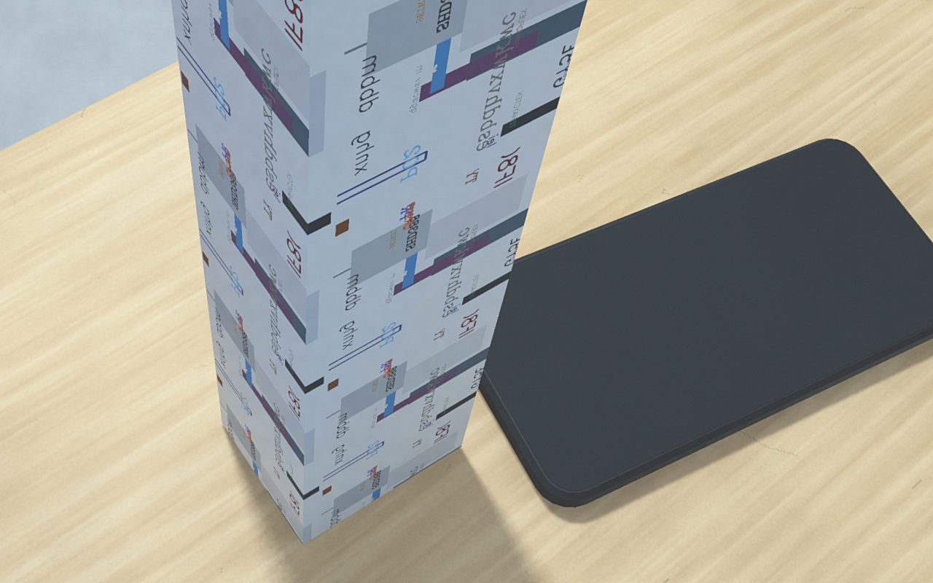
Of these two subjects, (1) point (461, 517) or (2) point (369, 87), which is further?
(1) point (461, 517)

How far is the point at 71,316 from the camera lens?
0.337 meters

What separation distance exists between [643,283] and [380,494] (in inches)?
3.85

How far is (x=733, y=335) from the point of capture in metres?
0.349

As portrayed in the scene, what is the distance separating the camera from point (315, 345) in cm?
22.4

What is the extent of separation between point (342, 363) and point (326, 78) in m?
0.087

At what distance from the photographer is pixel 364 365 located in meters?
0.245

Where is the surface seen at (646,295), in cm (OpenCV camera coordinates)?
(5.1, 0.1, 35.3)

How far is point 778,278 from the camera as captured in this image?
361 mm

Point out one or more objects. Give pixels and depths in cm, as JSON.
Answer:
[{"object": "phone", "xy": [703, 318], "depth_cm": 35.1}]

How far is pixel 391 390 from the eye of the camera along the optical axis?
0.266 meters

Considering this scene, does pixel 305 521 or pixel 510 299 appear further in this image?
pixel 510 299

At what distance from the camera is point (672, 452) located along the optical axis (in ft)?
1.080

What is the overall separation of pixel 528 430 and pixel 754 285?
0.084 m

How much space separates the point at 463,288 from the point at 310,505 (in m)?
0.077

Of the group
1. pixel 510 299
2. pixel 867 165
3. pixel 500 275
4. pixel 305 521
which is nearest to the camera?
pixel 500 275

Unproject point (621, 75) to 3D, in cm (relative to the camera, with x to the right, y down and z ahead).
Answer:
(5.1, -7.1, 40.5)

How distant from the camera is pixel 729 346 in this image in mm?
347
